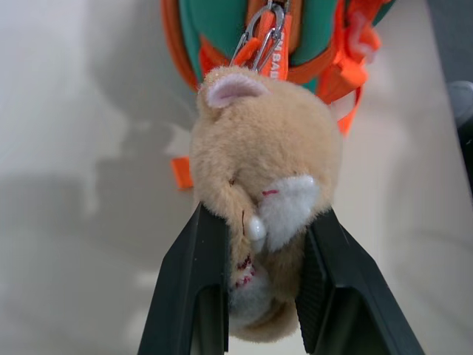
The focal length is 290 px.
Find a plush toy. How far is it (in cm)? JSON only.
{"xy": [261, 170], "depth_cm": 7.1}
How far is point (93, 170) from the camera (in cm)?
20.1
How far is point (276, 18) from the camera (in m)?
0.11
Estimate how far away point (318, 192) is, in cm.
7.0
